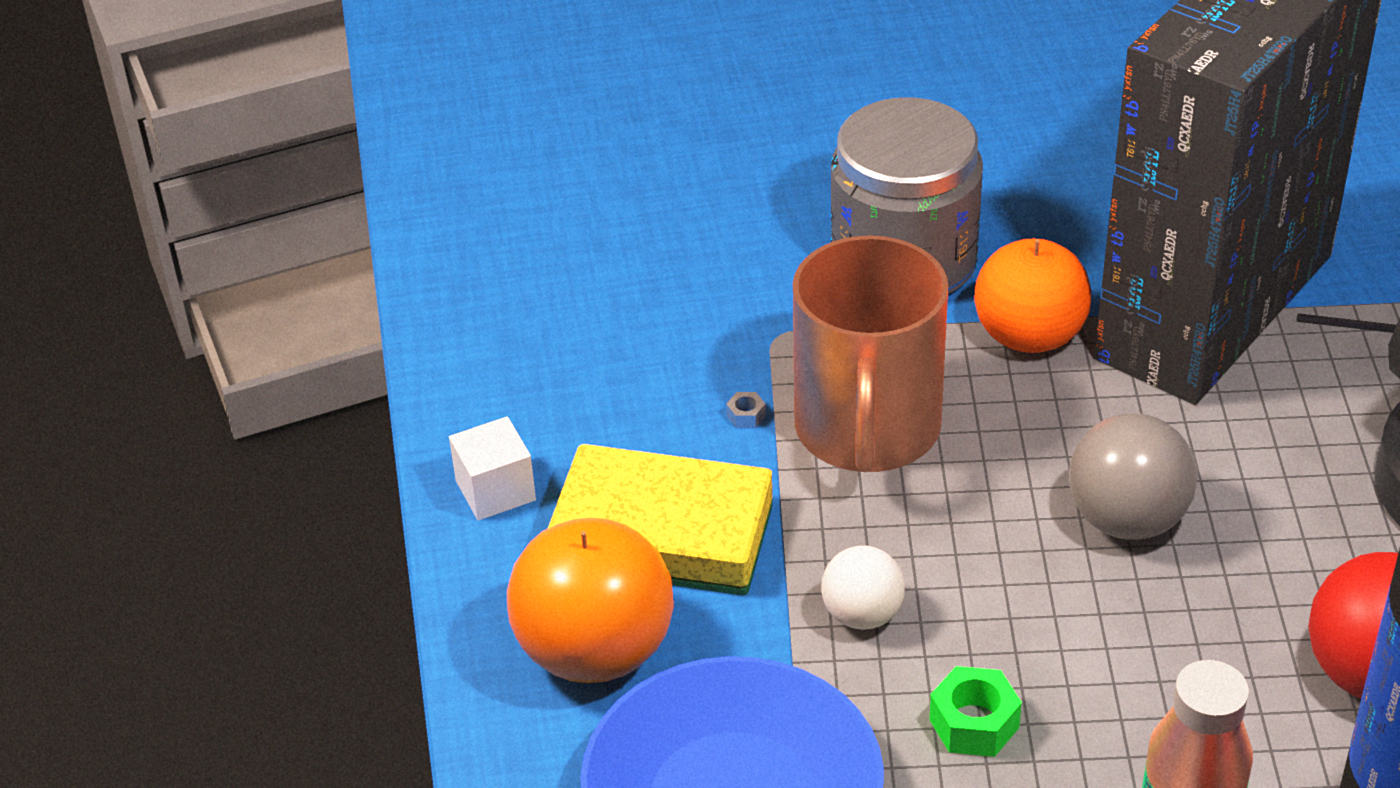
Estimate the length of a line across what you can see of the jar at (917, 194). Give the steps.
Real span ≈ 8.6 cm
Opposite edges: (831, 189), (980, 198)
Apparent span = √((980 − 831)² + (198 − 189)²) = 149 px
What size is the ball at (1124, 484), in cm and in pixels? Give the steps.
Real span ≈ 6.5 cm
Opposite edges: (1088, 521), (1177, 432)
Apparent span = √((1177 − 1088)² + (521 − 432)²) = 126 px
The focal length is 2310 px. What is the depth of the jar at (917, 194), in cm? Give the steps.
Distance from the camera = focal length × real span / apparent span = 2310 × 8.6 / 149 = 133.3 cm
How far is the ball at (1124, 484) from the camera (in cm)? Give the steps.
Distance from the camera = focal length × real span / apparent span = 2310 × 6.5 / 126 = 119.2 cm
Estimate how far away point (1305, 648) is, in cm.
117.2
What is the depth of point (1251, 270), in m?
1.283
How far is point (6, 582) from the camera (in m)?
2.406
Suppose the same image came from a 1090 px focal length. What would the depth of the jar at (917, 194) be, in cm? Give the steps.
Distance from the camera = focal length × real span / apparent span = 1090 × 8.6 / 149 = 62.9 cm
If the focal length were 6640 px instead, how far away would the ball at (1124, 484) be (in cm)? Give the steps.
Distance from the camera = focal length × real span / apparent span = 6640 × 6.5 / 126 = 342.5 cm
